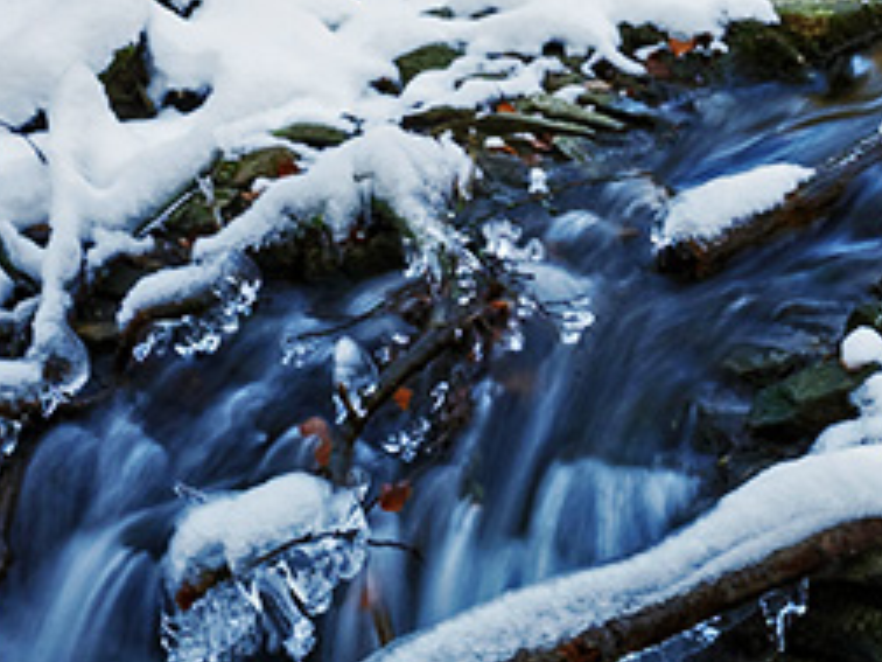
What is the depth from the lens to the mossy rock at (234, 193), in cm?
506.6
